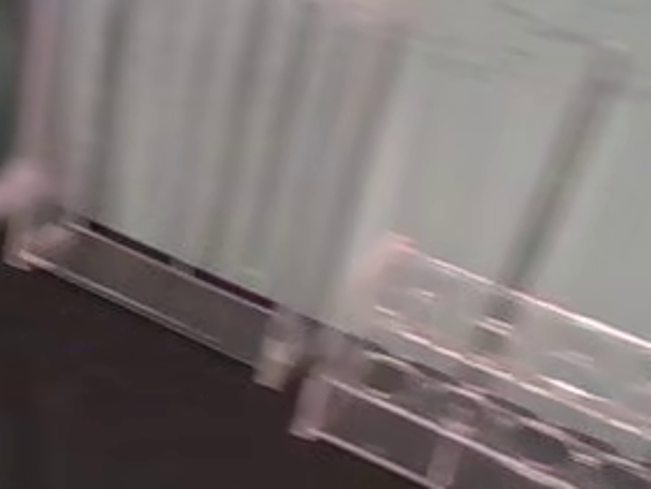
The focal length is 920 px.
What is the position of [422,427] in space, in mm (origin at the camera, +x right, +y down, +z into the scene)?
(43, 82, 415)

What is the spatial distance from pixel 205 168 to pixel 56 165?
0.258ft

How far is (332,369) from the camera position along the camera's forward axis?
435 mm

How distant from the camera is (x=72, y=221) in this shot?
496 mm

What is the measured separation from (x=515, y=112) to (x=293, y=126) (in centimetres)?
11.1

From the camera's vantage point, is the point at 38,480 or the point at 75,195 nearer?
the point at 38,480

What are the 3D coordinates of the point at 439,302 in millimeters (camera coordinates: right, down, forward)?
(53, 28, 443)

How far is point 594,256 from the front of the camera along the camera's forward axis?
42.3 cm

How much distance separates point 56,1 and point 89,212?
140 millimetres

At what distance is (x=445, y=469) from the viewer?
39.7 cm

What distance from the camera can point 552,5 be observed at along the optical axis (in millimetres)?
394

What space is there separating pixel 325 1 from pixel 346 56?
2.05 inches

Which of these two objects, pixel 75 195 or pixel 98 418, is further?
pixel 75 195

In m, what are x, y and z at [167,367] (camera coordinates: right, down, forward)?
(-0.073, 0.057, 0.418)

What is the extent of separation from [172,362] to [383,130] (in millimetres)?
149

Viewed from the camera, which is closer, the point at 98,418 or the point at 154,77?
the point at 98,418

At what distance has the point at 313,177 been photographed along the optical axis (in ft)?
1.530

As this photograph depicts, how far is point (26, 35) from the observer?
1.530ft

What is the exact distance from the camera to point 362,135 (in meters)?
0.448

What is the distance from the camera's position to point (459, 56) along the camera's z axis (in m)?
0.417
